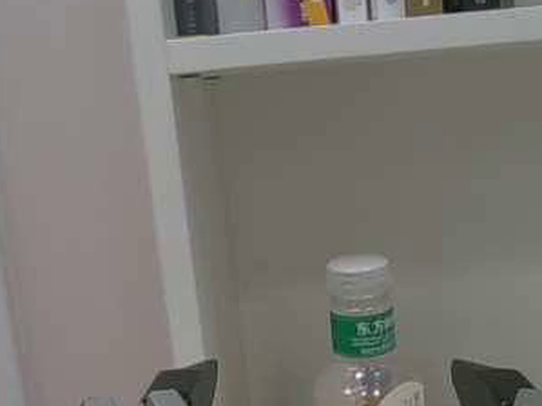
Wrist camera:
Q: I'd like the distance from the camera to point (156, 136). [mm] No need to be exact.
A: 390
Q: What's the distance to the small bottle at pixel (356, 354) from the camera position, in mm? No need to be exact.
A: 439
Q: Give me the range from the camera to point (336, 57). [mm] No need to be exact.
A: 385
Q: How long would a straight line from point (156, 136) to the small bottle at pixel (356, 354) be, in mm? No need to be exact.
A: 179
